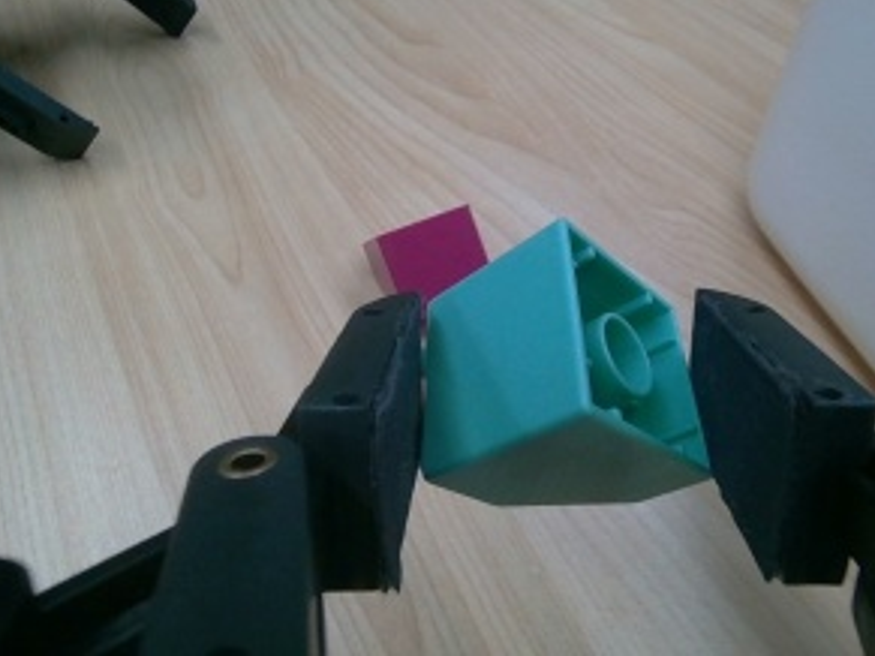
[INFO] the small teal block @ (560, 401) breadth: 0.036 meters
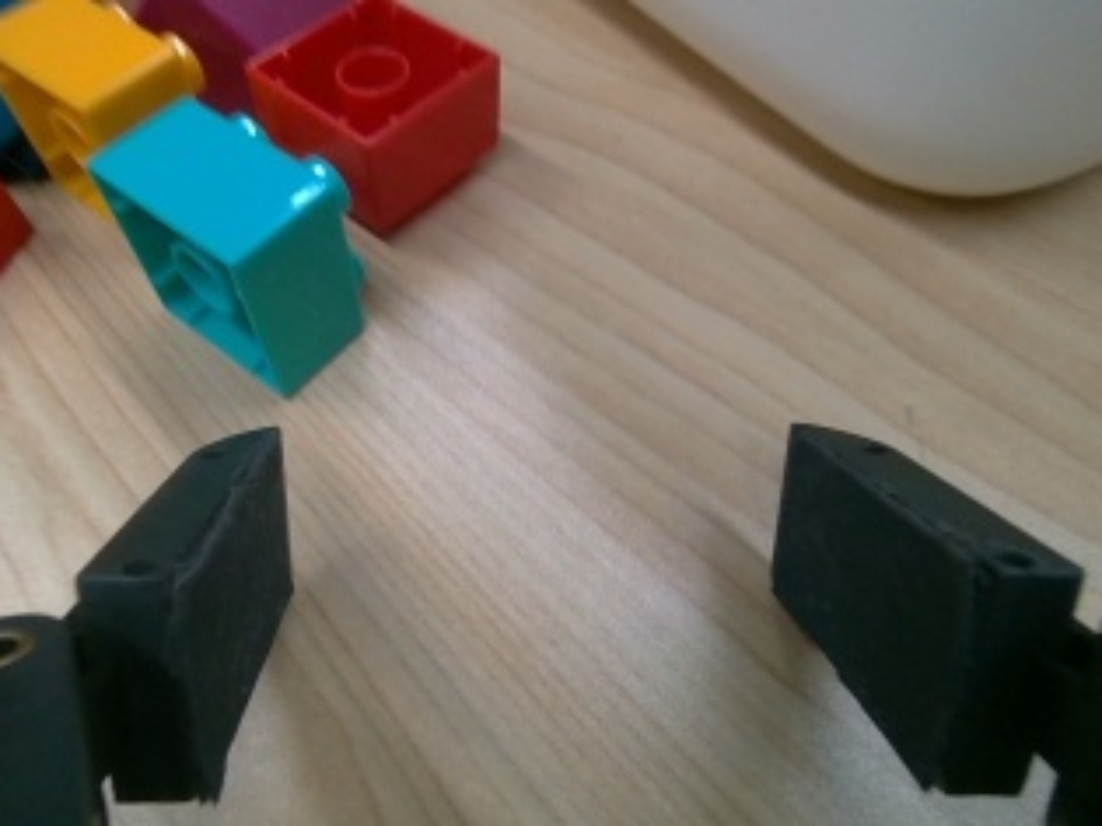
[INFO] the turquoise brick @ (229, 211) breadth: 0.042 meters
